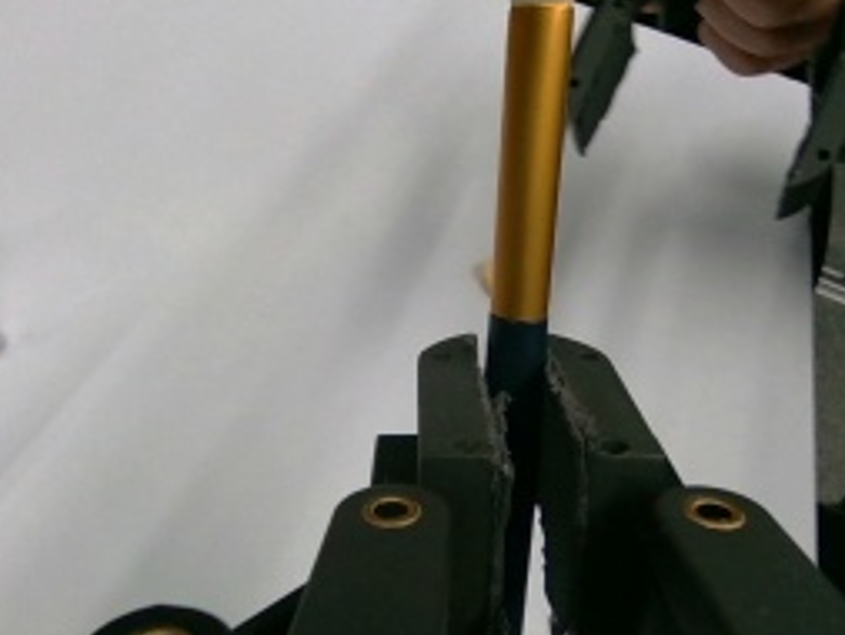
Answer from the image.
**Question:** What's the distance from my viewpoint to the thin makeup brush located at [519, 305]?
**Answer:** Approximately 9 cm.

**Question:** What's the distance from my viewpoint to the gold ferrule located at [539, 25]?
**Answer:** Approximately 9 cm.

